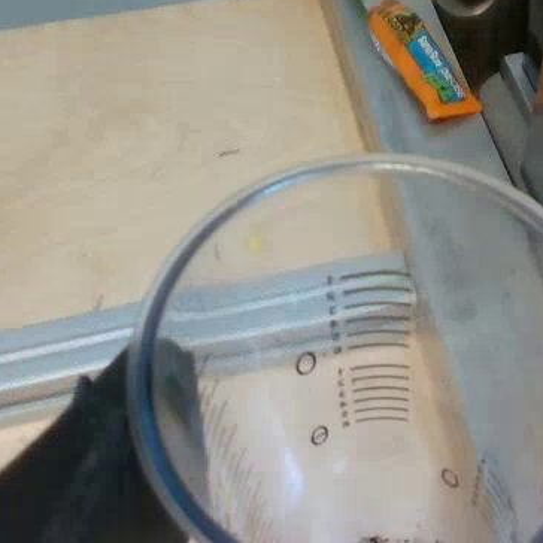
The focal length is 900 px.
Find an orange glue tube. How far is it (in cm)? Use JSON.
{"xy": [403, 42], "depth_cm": 44.6}
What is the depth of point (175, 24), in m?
0.565
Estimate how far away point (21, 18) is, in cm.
115.3
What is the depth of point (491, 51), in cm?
45.9
